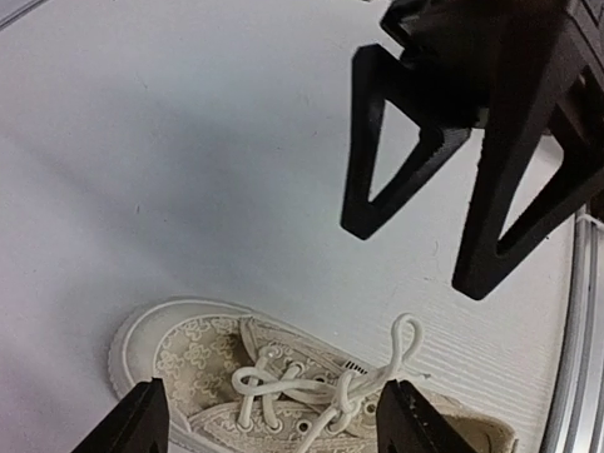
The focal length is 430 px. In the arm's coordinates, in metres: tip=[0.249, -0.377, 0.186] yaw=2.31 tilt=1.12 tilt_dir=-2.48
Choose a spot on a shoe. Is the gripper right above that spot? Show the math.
Shoe: pixel (266, 398)
Spot straight below the gripper: (241, 437)
Error right in the picture ~ 0.012 m
Error up in the picture ~ 0.022 m
Picture right, in the arm's axes = (cos(yaw), sin(yaw)) = (cos(2.31), sin(2.31)) = (-0.674, 0.739)
Picture up, in the arm's axes = (-sin(yaw), cos(yaw)) = (-0.739, -0.674)
Move = error right * picture right + error up * picture up = 0.012 * (-0.674, 0.739) + 0.022 * (-0.739, -0.674) = (-0.024, -0.006) m
New position = tip + move = (0.249, -0.377) + (-0.024, -0.006) = (0.225, -0.383) m
Length of the move = sqrt((-0.024)**2 + (-0.006)**2) = 0.025 m
Lined up (within 0.02 m)? 0.025 >= 0.02, so no
